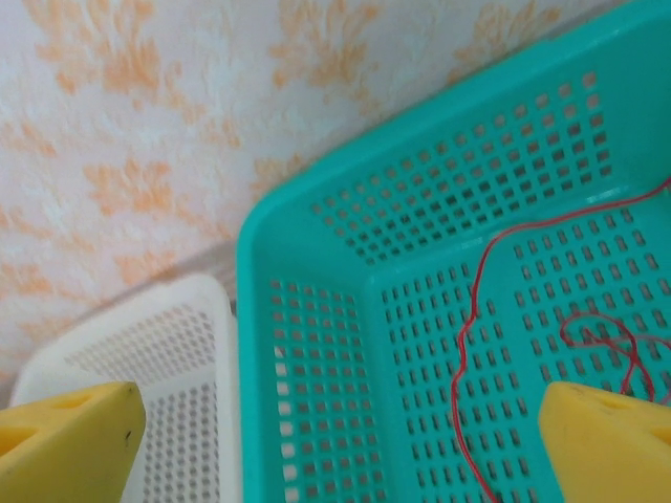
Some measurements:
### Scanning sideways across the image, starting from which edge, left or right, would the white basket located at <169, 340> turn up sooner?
left

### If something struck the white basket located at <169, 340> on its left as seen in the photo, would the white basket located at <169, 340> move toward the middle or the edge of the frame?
the middle

